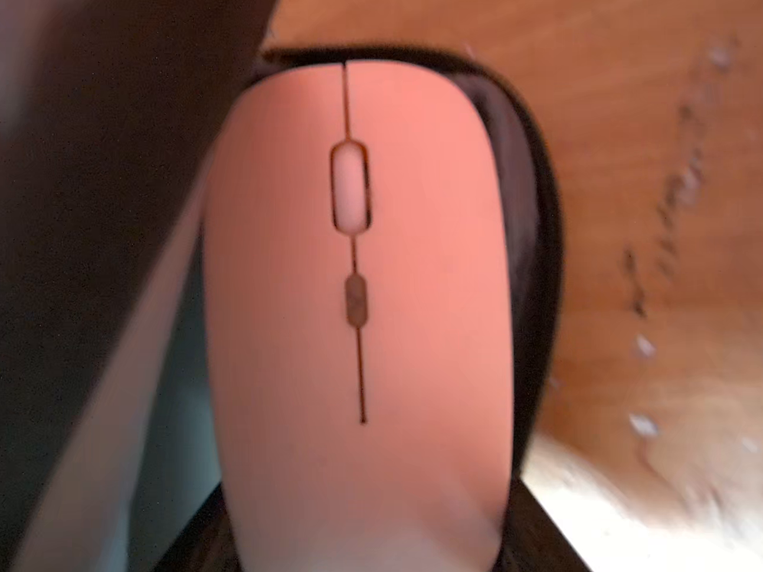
<question>Fingertips to the mouse seen at x=356, y=314: how far?
[a] 7.1 cm
[b] 5.1 cm
[c] 9.9 cm</question>
<answer>b</answer>
